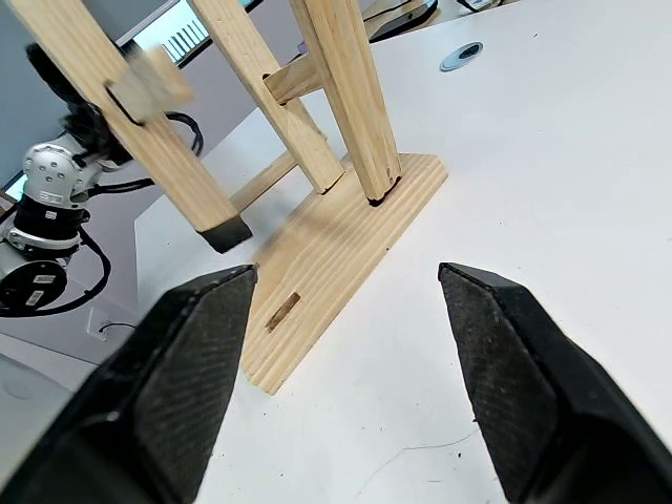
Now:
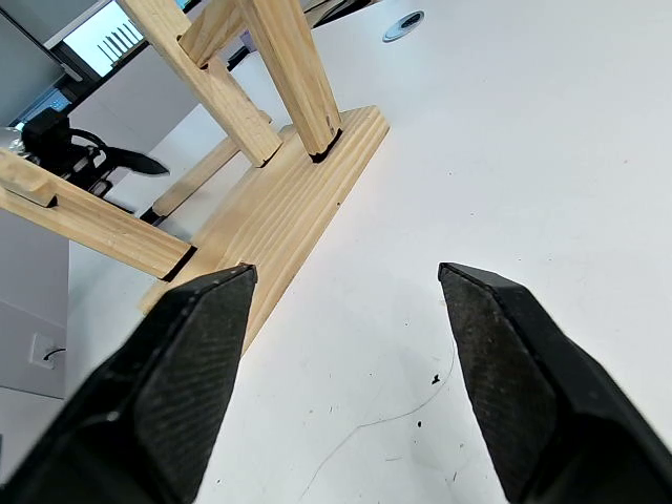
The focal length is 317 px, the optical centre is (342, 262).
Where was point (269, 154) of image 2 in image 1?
[330, 183]
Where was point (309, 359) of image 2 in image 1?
[360, 380]
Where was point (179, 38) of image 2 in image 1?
[264, 77]
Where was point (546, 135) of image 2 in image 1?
[598, 198]
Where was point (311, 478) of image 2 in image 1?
[361, 485]
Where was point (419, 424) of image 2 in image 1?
[459, 455]
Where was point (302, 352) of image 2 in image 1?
[355, 373]
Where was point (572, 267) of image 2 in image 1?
[610, 333]
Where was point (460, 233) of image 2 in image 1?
hidden
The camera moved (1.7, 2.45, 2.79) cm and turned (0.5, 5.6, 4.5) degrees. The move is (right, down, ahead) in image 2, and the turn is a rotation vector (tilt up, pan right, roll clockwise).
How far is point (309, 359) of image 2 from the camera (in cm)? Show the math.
Same point in image 1: (360, 380)
Lens distortion: small
Without the rotation = (360, 380) rotated by (-0.5, -5.6, -4.5) degrees = (338, 382)
Disparity in x = 338 - 309 = 29 px
Pixels from centre = 338 - 342 = -4 px
Depth = (focal length * move right - pixels from centre * move ahead) / disparity = (317 * 1.7 - (-4) * 2.79) / 29 = (538.9 - (-11.16)) / 29 = 550.06 / 29 = 19.0 cm
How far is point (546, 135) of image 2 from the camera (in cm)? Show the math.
Same point in image 1: (598, 198)
Lens distortion: small
Without the rotation = (598, 198) rotated by (-0.5, -5.6, -4.5) degrees = (545, 188)
Disparity in y = 188 - 135 = 53 px
Pixels from centre = 188 - 262 = -74 px
Depth = (focal length * move down - pixels from centre * move ahead) / disparity = (317 * 2.45 - (-74) * 2.79) / 53 = (776.65 - (-206.46)) / 53 = 983.11 / 53 = 18.5 cm
